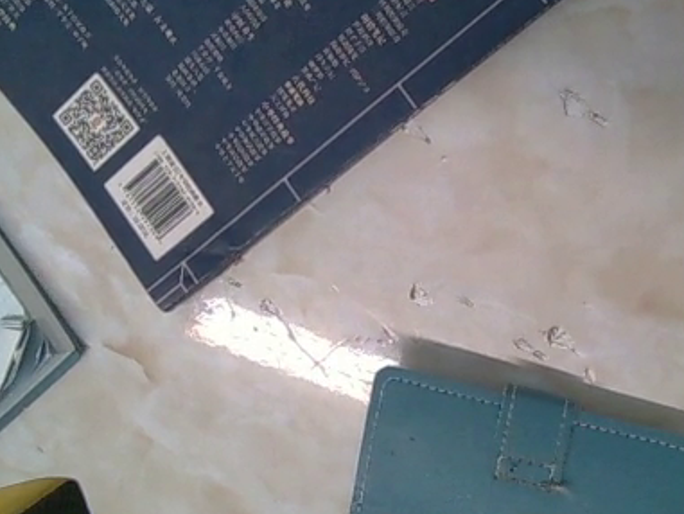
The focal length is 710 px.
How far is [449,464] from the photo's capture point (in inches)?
8.63

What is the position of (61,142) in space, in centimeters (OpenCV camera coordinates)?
(-9.9, -4.1, 26.2)

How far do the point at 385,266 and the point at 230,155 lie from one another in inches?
2.50

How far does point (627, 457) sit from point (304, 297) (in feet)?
0.384

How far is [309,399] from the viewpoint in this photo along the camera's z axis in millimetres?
254

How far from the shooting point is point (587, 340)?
8.44 inches

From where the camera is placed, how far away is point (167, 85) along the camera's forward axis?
0.245 metres

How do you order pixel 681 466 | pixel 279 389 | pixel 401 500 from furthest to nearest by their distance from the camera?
pixel 279 389 → pixel 401 500 → pixel 681 466

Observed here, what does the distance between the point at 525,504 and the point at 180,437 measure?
5.25 inches

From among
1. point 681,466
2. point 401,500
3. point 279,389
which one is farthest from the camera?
point 279,389

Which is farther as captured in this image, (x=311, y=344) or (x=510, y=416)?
(x=311, y=344)

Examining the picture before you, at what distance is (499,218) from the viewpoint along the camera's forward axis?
219mm

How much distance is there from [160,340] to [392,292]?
0.308 ft

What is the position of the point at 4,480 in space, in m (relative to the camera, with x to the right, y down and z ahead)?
(-0.140, 0.093, 0.313)

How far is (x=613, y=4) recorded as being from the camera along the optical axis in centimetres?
19.7

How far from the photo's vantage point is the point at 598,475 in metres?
0.204

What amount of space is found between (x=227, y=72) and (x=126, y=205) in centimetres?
6.1

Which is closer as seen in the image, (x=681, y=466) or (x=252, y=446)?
(x=681, y=466)

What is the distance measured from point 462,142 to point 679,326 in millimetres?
87

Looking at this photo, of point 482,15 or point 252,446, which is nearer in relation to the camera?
point 482,15

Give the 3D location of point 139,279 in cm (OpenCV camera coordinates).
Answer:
(-7.2, 0.8, 26.1)

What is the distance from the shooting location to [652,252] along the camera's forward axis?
0.203 meters

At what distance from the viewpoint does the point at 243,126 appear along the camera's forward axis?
0.238 metres
